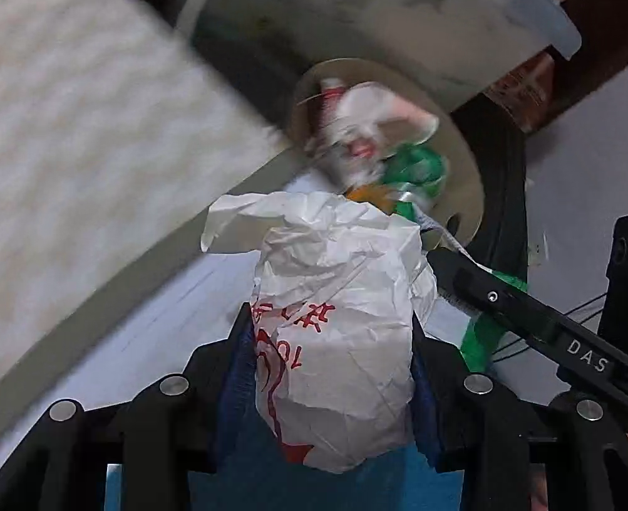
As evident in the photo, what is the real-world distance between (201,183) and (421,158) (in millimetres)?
240

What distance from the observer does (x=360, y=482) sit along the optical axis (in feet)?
0.593

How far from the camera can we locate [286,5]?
0.355 m

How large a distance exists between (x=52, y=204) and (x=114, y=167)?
0.041 m

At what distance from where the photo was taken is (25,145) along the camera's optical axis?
0.537 ft

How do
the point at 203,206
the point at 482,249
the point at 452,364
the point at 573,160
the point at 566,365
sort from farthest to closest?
the point at 573,160 > the point at 482,249 > the point at 203,206 > the point at 566,365 > the point at 452,364

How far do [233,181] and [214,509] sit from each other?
17.7 cm

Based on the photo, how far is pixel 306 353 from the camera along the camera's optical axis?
10.2 cm

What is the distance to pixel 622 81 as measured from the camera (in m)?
0.792

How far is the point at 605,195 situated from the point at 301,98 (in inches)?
35.56

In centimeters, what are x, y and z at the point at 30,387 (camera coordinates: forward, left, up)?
(12.8, 12.3, -6.1)

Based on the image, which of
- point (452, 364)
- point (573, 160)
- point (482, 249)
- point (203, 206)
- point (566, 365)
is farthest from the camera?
point (573, 160)

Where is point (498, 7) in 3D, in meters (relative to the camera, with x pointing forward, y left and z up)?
(0.282, -0.178, 0.235)

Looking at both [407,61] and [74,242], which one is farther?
[407,61]

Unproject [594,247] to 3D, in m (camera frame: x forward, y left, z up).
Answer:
(0.760, -0.684, 0.004)

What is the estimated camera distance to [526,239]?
2.706ft

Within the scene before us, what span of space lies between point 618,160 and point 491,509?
3.597 feet

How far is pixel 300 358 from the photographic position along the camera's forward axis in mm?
102

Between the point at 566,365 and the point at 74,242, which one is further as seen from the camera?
the point at 74,242

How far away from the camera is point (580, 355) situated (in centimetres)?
12.1

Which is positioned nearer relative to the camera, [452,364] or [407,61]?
[452,364]

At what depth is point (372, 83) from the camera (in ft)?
1.134

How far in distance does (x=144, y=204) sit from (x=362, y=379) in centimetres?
14.8
